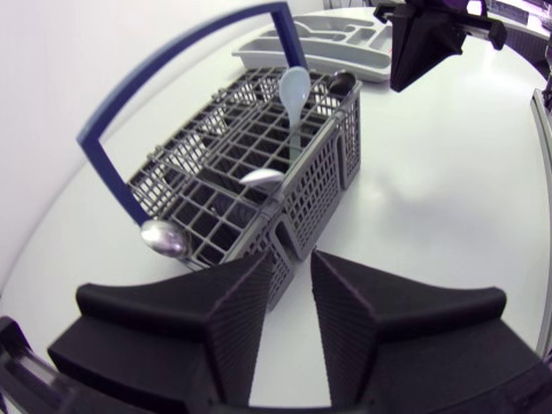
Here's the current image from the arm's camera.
The z-distance from the camera to the pale green spoon at pixel [296, 92] is 0.19 m.
The distance of the pale green spoon at pixel [296, 92] from pixel [351, 284] is about 0.17 m.
Pixel [483, 237] is at a depth of 0.22 m.
In this image, the depth of pixel [154, 29] is roughly 0.54 m.
